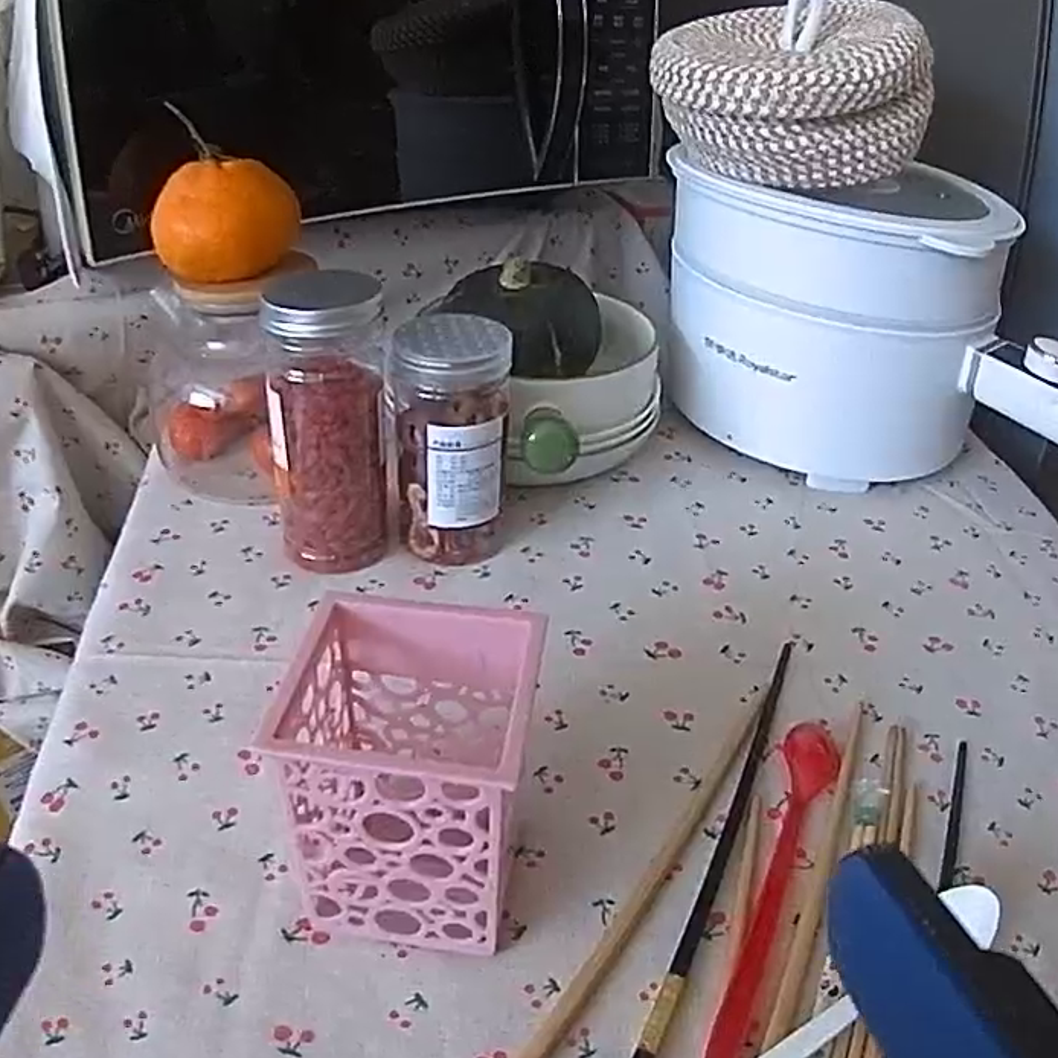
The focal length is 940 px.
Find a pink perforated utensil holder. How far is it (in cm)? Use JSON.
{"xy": [398, 781], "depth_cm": 26.7}
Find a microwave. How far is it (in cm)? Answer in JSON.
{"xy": [319, 58], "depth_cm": 54.3}
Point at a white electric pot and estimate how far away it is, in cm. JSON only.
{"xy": [839, 334], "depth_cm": 47.5}
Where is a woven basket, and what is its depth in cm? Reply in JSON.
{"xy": [795, 83], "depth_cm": 40.0}
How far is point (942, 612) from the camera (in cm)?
45.3
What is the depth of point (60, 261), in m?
0.63
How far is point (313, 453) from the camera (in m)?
0.45
